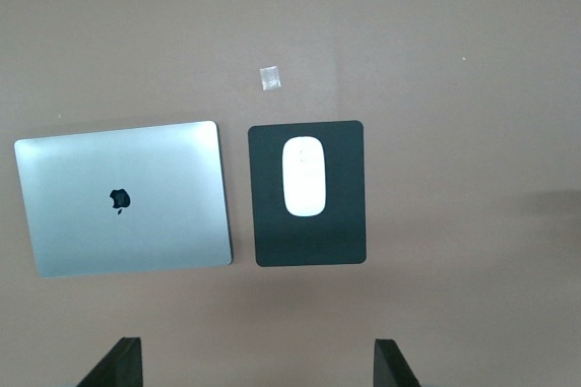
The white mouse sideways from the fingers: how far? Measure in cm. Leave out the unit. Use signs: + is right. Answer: 3.9
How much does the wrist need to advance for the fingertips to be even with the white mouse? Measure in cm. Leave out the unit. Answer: 40.7
